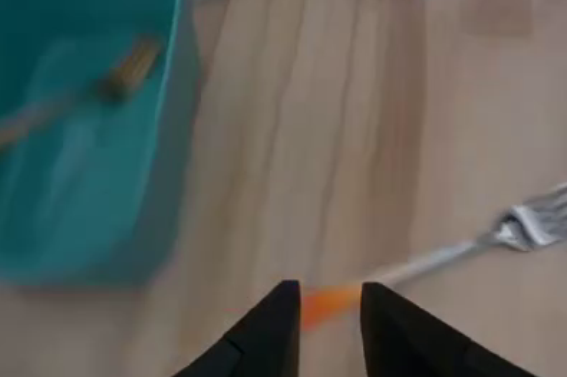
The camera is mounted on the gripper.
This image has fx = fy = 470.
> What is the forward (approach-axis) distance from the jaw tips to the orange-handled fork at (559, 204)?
Roughly 14.9cm ahead of the tips.
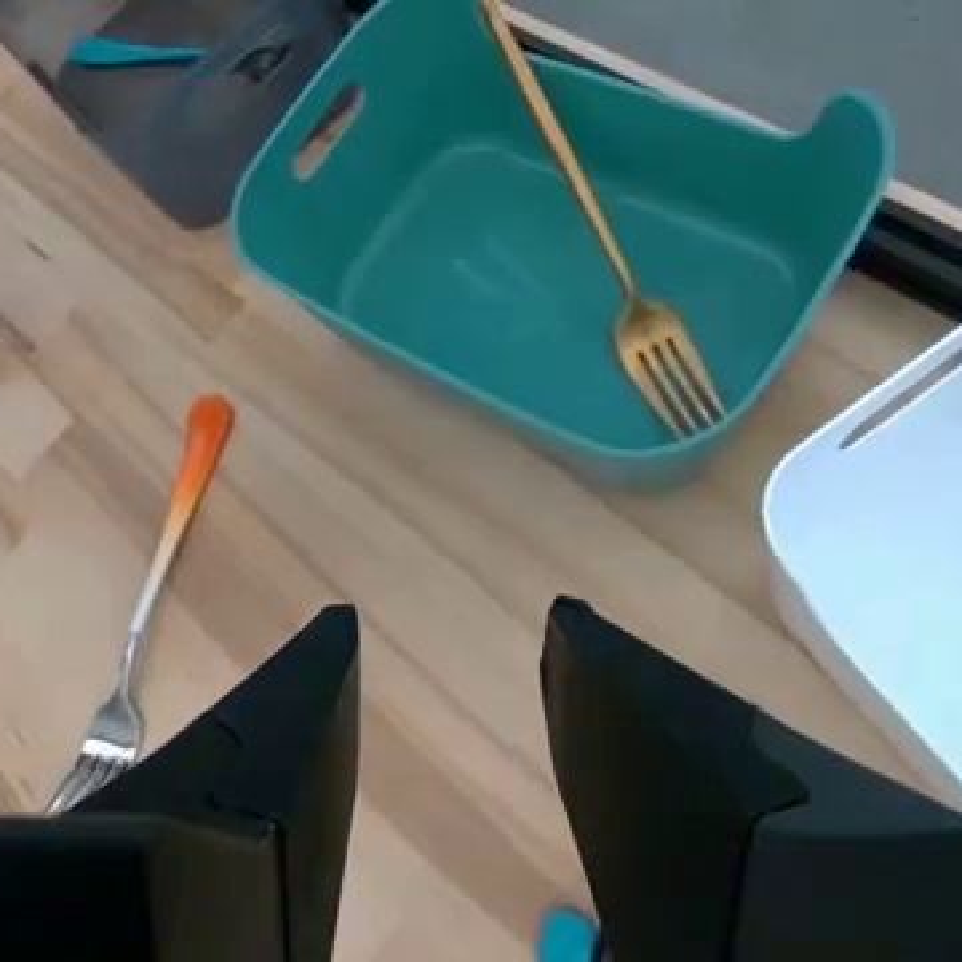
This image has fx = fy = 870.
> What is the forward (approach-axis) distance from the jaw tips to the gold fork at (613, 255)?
Roughly 24.9cm ahead of the tips.
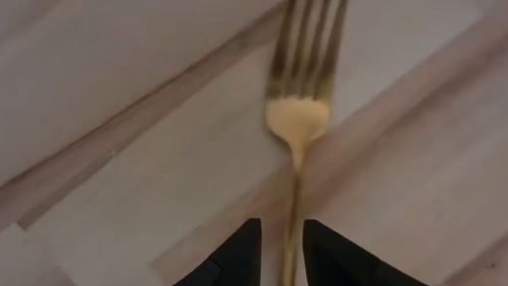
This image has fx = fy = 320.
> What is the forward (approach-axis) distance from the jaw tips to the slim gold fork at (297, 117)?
Roughly 3.2cm ahead of the tips.
